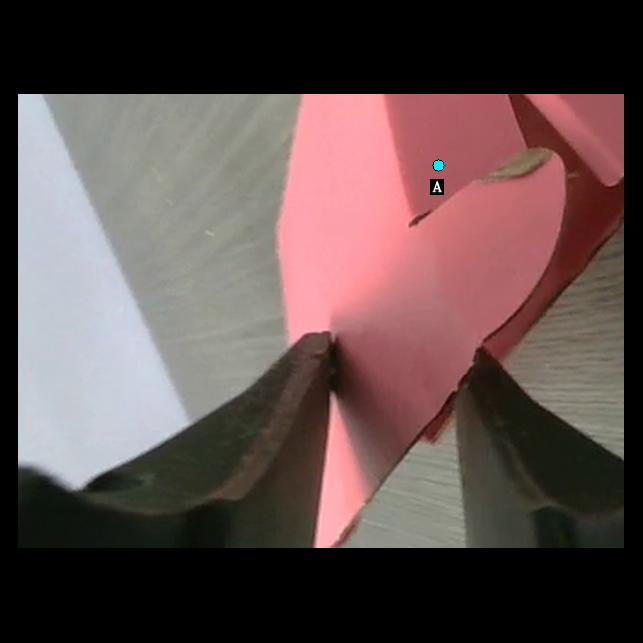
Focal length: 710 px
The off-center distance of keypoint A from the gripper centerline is 0.008 m right.
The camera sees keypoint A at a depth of 0.112 m.
